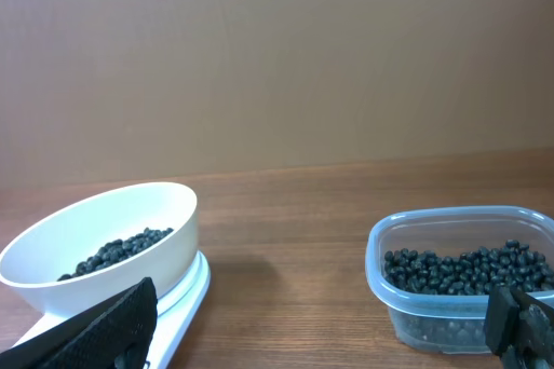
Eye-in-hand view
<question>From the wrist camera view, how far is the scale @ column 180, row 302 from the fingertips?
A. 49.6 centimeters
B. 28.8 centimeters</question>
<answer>B. 28.8 centimeters</answer>
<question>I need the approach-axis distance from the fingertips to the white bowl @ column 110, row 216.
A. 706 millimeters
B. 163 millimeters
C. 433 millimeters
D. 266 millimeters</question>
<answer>D. 266 millimeters</answer>
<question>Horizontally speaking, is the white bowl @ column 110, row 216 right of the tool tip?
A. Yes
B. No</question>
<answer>B. No</answer>
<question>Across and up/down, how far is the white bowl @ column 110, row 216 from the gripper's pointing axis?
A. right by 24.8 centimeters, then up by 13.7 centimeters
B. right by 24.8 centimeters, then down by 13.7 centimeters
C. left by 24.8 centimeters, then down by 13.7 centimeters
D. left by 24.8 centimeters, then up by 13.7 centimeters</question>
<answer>C. left by 24.8 centimeters, then down by 13.7 centimeters</answer>
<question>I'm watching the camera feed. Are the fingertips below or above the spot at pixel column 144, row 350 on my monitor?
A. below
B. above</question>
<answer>B. above</answer>
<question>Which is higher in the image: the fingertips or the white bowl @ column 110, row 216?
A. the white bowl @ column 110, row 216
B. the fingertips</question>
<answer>A. the white bowl @ column 110, row 216</answer>
